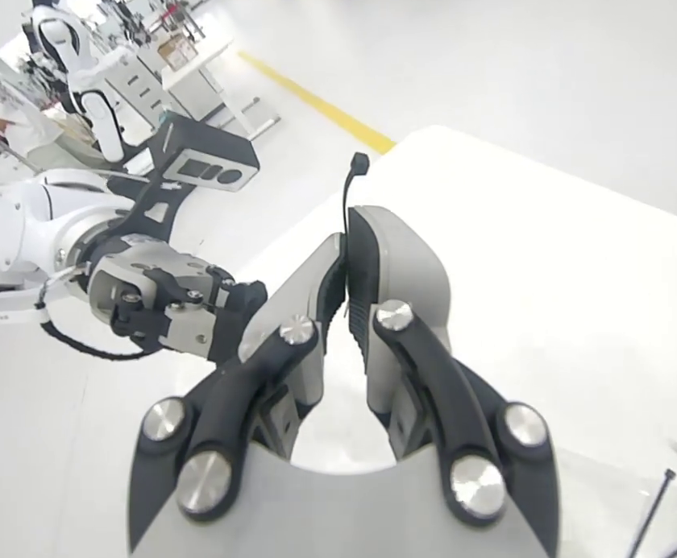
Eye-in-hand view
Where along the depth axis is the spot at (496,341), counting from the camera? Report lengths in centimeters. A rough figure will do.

Roughly 37 centimeters.

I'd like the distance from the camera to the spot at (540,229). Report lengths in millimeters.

Approximately 408 millimeters.

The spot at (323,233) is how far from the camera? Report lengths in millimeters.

The depth is 590 millimeters.

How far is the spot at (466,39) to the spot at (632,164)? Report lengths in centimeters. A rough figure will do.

It comes to 142 centimeters.

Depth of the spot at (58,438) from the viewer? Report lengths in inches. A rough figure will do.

I'd say 73 inches.

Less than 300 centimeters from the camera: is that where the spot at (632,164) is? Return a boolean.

True

